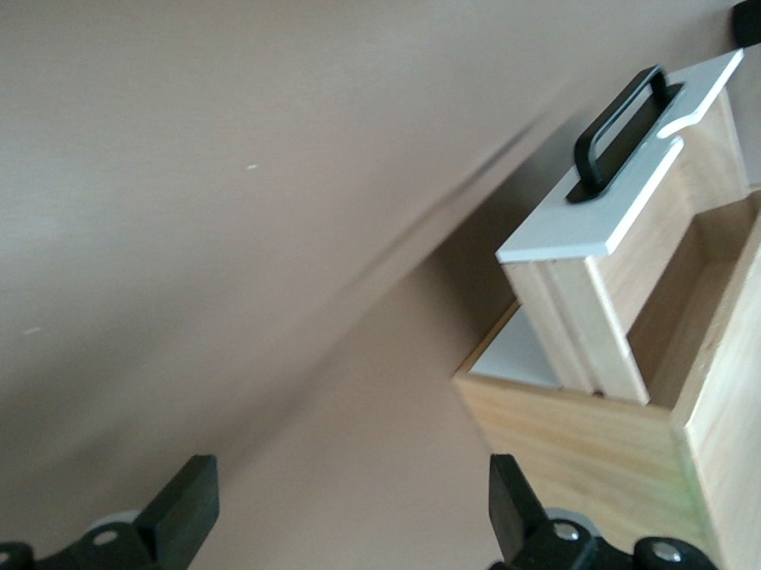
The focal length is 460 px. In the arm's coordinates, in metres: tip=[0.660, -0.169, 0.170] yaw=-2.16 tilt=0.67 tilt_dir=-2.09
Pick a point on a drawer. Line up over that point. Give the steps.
Drawer: at (620, 226)
Going straight down, the gripper lands at: (202, 379)
Gap right in the picture ≈ 0.187 m
Gap up in the picture ≈ 0.093 m
Picture right, in the arm's axes = (cos(yaw), sin(yaw)) = (cos(-2.16), sin(-2.16)) = (-0.556, -0.831)
Picture up, in the arm's axes = (-sin(yaw), cos(yaw)) = (0.831, -0.556)
Move = gap right · picture right + gap up · picture up = 0.187 · (-0.556, -0.831) + 0.093 · (0.831, -0.556) = (-0.027, -0.207) m
New position = tip + move = (0.660, -0.169) + (-0.027, -0.207) = (0.633, -0.376) m
Length of the move = √((-0.027)² + (-0.207)²) = 0.209 m
Lined up before moving (within 0.02 m)? 0.209 ≥ 0.02, so no
